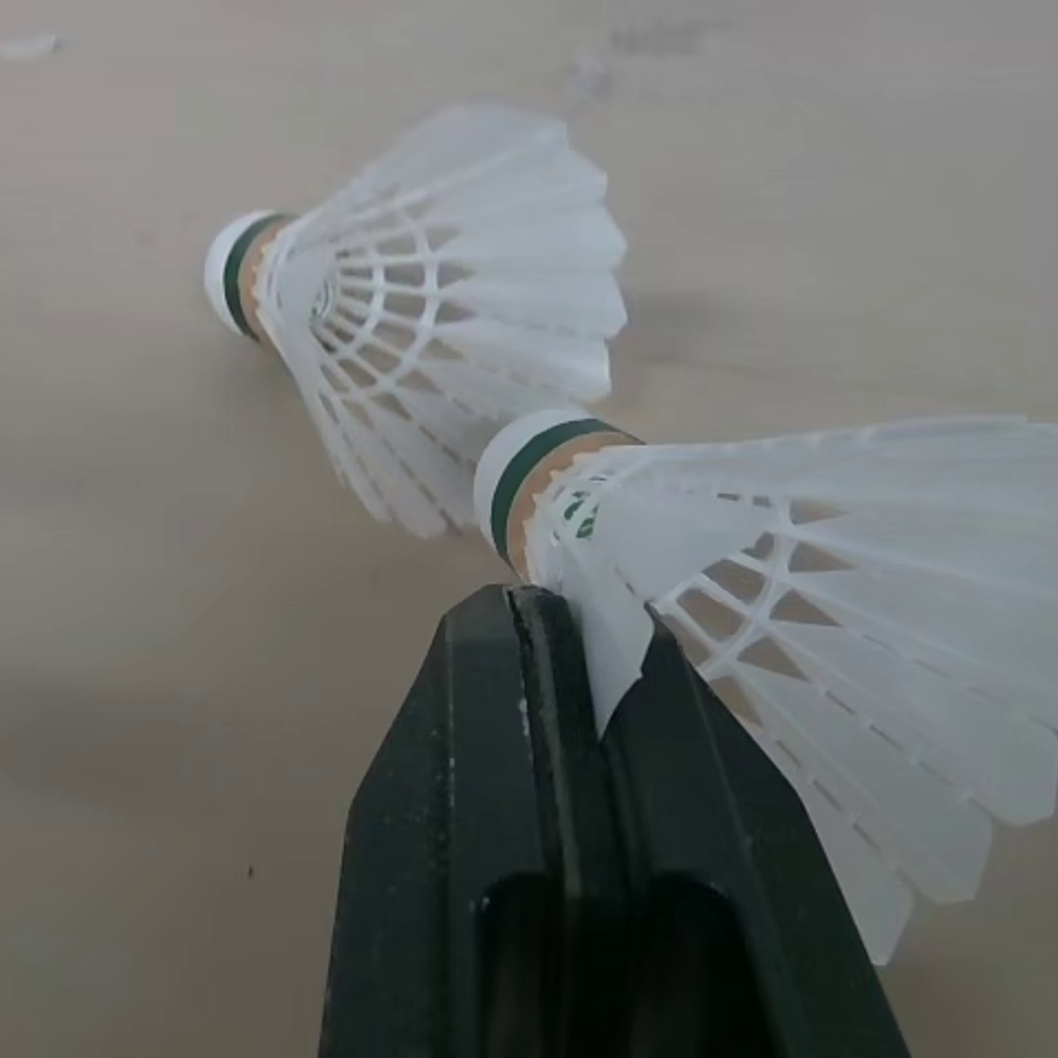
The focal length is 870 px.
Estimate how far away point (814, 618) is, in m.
0.104
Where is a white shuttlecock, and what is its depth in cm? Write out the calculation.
Position in the image: (446, 303)
Endpoints: (308, 406), (605, 181)
Size in the image = √((605 - 308)² + (406 - 181)²) = 373 px
Physical size ≈ 7.2 cm
Distance = focal length × physical size / size in the image = 870 × 7.2 / 373 = 16.8 cm
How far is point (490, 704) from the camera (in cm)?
6.6
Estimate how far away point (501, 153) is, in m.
0.170
